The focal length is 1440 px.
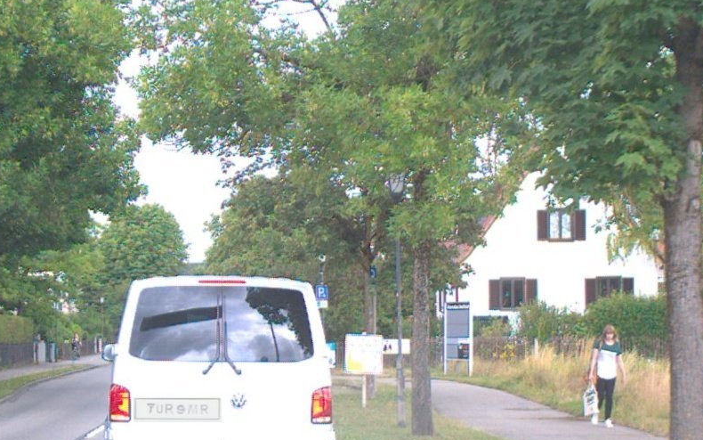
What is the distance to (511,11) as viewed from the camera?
9.60 m

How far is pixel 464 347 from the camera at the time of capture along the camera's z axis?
150 ft

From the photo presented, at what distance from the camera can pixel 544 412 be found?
95.8 ft

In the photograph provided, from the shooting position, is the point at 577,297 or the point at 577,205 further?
the point at 577,297

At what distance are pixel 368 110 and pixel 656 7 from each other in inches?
402

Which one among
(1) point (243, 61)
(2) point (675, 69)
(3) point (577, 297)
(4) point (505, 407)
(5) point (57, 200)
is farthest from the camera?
(3) point (577, 297)

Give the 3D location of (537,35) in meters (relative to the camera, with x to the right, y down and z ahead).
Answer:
(1.16, -1.10, 9.26)

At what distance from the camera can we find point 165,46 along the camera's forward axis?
19440mm

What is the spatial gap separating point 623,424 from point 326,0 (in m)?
10.3

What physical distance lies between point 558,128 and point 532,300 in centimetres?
4524

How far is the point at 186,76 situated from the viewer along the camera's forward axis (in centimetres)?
1863

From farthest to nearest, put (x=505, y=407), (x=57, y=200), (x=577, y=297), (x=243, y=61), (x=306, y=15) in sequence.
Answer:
1. (x=577, y=297)
2. (x=57, y=200)
3. (x=505, y=407)
4. (x=306, y=15)
5. (x=243, y=61)

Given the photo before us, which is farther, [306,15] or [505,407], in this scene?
[505,407]

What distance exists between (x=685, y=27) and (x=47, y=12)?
82.7 feet

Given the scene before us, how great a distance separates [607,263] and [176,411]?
5141cm

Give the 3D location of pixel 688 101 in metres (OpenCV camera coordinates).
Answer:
(2.01, -0.67, 8.88)

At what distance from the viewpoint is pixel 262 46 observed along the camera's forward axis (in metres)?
18.7

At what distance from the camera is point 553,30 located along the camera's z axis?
946 cm

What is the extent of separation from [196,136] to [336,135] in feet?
7.83

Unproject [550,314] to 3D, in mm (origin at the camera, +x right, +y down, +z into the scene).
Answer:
(7327, 3372, 53710)

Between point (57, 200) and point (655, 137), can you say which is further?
point (57, 200)

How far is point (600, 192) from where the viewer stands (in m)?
9.13

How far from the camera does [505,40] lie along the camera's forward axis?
955 centimetres
